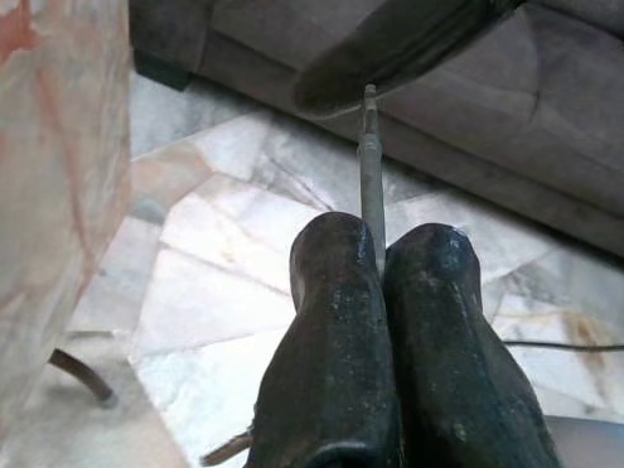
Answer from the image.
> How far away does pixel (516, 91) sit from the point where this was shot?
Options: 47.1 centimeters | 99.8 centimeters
99.8 centimeters
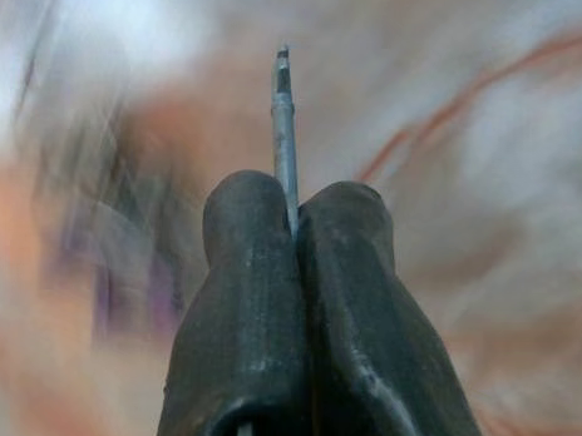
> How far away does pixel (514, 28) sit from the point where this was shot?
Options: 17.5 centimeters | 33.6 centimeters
17.5 centimeters
